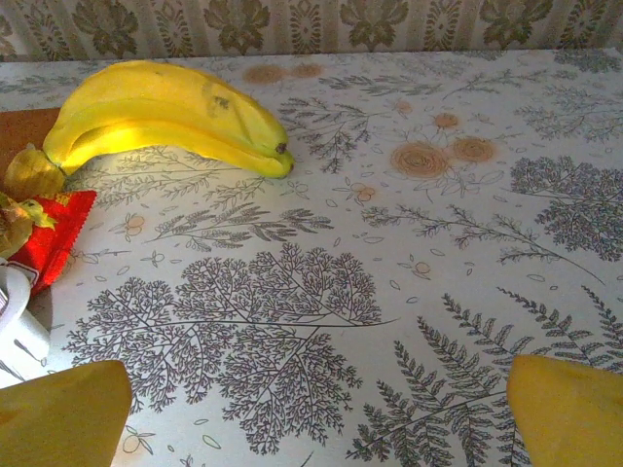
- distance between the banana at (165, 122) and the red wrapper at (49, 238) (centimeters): 10.0
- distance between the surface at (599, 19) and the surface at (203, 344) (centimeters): 47.9
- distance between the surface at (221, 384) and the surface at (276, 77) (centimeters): 28.1
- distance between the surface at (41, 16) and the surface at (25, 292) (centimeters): 39.0
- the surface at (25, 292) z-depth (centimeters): 15.7
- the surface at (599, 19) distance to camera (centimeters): 38.1
